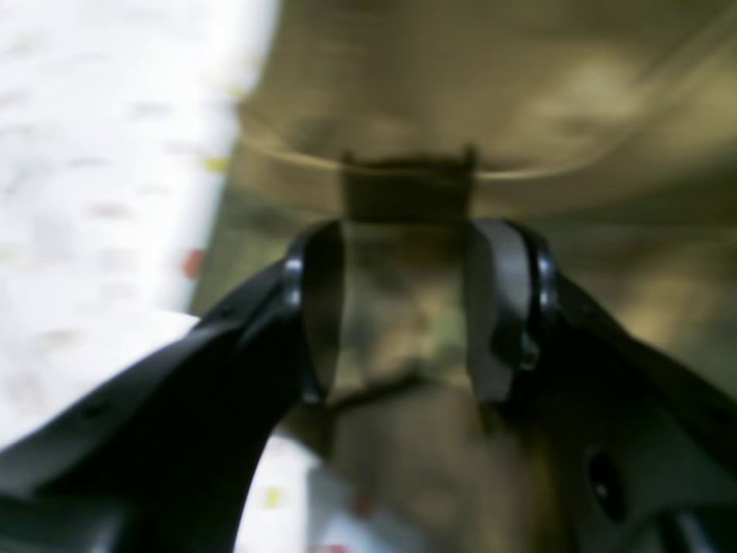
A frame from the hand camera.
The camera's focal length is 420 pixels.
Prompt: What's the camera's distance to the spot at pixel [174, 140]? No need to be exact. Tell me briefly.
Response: The spot at pixel [174, 140] is at a depth of 160 mm.

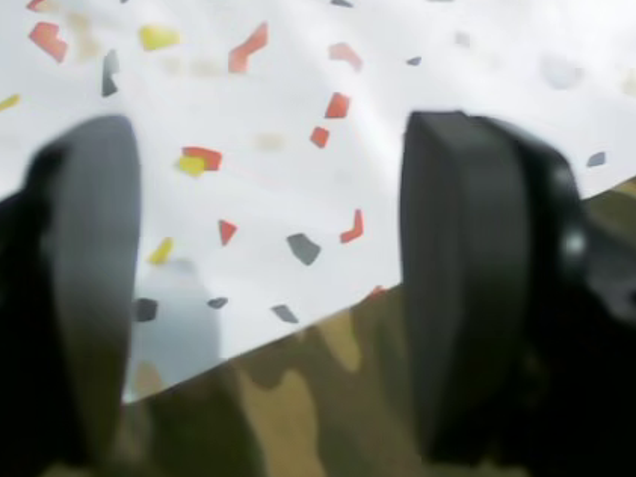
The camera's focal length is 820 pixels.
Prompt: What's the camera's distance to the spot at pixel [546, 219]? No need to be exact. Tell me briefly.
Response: The spot at pixel [546, 219] is at a depth of 86 mm.

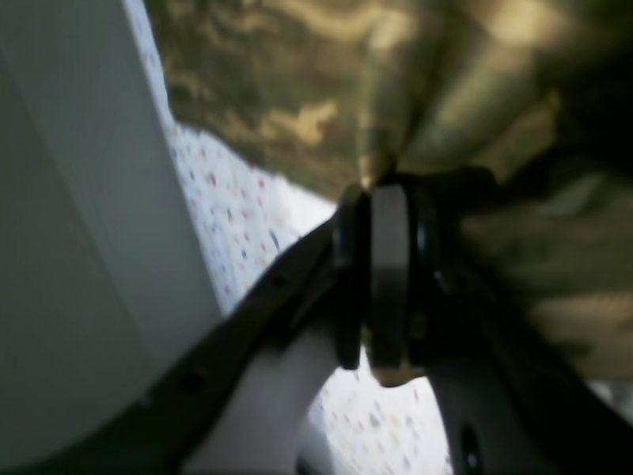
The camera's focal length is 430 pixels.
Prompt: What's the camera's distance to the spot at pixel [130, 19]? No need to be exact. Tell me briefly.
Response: The spot at pixel [130, 19] is at a depth of 457 mm.

